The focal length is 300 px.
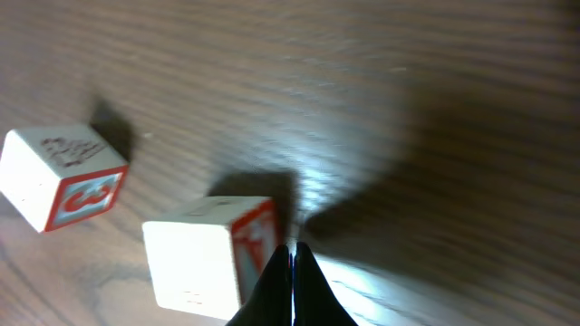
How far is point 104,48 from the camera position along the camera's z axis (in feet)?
0.406

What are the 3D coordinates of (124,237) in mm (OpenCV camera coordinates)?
(-78, 37, 140)

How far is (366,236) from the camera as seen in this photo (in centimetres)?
9.5

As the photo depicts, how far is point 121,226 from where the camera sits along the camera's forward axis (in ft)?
0.459

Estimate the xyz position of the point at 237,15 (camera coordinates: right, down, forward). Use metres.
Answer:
(-0.017, -0.049, 0.099)

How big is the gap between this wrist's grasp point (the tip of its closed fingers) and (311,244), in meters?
0.013

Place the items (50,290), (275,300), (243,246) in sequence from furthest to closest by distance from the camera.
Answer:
(50,290)
(243,246)
(275,300)

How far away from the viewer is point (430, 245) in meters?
0.088

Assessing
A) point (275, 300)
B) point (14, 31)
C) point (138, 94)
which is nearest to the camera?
point (275, 300)

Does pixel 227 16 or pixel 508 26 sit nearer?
pixel 508 26

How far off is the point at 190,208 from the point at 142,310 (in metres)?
0.082

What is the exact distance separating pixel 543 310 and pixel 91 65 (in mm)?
184

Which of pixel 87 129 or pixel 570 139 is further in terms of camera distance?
pixel 87 129

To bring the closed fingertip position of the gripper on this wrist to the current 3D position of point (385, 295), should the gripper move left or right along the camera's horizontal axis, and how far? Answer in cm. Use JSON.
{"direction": "right", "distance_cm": 3.3}

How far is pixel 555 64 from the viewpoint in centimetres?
7.0

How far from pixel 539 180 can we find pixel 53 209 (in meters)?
0.158

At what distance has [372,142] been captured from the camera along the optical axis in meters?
0.089

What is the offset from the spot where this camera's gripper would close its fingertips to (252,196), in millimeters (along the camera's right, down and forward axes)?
(-13, -22, 13)

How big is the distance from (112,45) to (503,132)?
14.3cm

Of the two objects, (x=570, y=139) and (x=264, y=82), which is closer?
(x=570, y=139)

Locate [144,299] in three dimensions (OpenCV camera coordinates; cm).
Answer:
(-7.0, 6.7, 14.3)

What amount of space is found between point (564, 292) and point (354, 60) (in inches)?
3.33

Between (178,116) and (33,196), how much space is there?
0.062 m

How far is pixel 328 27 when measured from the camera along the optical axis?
0.289ft

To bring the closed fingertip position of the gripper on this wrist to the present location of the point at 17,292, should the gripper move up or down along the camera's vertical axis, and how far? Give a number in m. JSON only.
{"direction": "down", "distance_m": 0.050}

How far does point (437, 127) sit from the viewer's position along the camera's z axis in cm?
8.2

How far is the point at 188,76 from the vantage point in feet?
0.361
